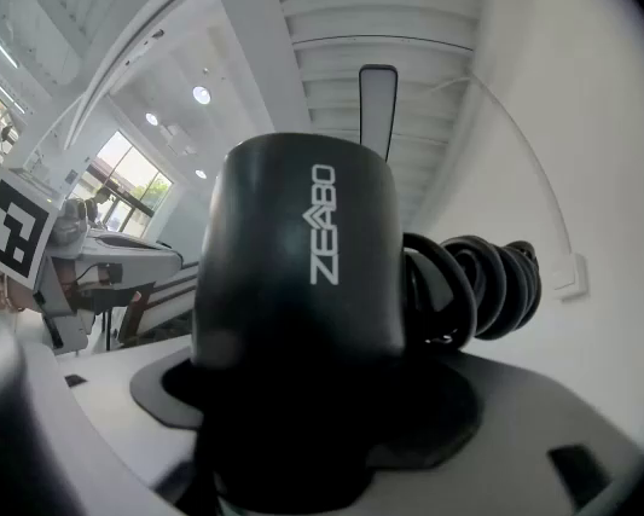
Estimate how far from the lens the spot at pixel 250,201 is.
About 8.6cm
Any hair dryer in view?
Yes
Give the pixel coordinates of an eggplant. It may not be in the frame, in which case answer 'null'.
null
